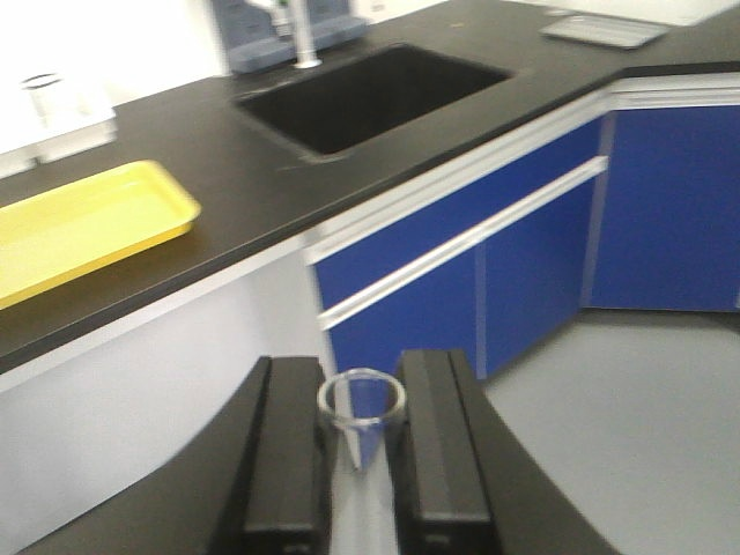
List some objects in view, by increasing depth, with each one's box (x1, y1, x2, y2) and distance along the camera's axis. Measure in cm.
1. yellow tray: [0, 161, 200, 309], 87.4 cm
2. blue cabinet: [316, 120, 600, 309], 97.9 cm
3. white box: [36, 75, 117, 163], 111.3 cm
4. blue cabinet: [330, 251, 476, 372], 118.4 cm
5. metal tray: [541, 15, 668, 49], 127.6 cm
6. blue cabinet: [484, 180, 593, 373], 133.6 cm
7. blue cabinet: [590, 106, 740, 311], 139.7 cm
8. black sink: [237, 45, 510, 155], 141.5 cm

